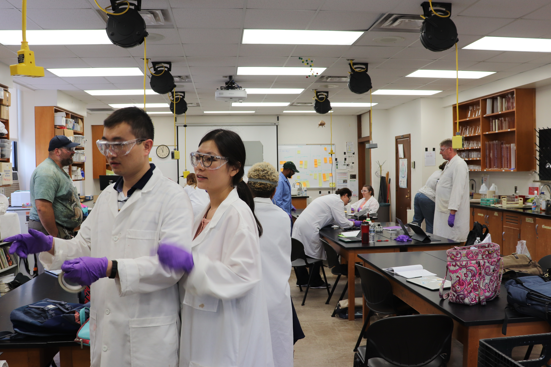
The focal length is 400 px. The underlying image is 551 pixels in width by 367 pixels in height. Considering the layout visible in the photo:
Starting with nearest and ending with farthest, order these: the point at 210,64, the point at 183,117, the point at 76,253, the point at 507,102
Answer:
the point at 76,253 < the point at 210,64 < the point at 507,102 < the point at 183,117

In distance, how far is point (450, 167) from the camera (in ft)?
18.1

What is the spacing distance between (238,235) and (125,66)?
17.5 feet

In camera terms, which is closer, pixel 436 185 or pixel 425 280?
pixel 425 280

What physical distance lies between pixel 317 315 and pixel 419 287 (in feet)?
6.31

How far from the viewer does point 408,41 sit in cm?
486

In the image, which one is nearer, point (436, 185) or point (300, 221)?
point (300, 221)

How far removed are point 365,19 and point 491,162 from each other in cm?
467

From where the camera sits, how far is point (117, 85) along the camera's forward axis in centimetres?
733

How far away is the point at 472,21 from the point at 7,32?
5.09 metres

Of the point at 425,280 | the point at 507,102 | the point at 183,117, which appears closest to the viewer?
the point at 425,280

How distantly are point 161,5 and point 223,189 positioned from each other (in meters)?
2.85

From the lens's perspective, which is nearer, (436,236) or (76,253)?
(76,253)

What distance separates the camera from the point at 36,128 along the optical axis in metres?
7.57

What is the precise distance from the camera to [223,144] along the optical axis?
64.5 inches

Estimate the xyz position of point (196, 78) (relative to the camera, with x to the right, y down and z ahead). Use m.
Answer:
(-1.31, -1.73, 6.73)

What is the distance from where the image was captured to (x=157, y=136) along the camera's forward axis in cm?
1121

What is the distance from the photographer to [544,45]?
511 centimetres

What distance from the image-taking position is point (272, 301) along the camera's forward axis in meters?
2.46

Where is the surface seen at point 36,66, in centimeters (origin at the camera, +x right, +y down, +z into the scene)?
(-123, -60, 213)

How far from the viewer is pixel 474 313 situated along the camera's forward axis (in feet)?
7.01

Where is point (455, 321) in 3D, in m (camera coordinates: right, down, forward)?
(0.98, 0.75, 2.17)

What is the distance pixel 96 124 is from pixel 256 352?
1058 centimetres
